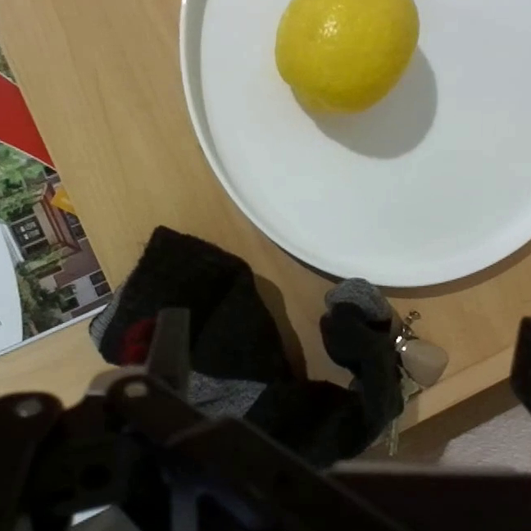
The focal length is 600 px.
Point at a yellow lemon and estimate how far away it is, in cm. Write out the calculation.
Position in the image: (347, 39)
Edges: (275, 40), (417, 40)
Apparent size = 417 - 275 = 142 px
Real size: about 6.7 cm
Depth = focal length * real size / apparent size = 600 * 6.7 / 142 = 28.3 cm
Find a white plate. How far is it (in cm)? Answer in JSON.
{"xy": [510, 147], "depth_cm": 36.7}
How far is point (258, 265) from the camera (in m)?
0.352
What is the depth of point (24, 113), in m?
0.339
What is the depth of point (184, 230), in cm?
33.8
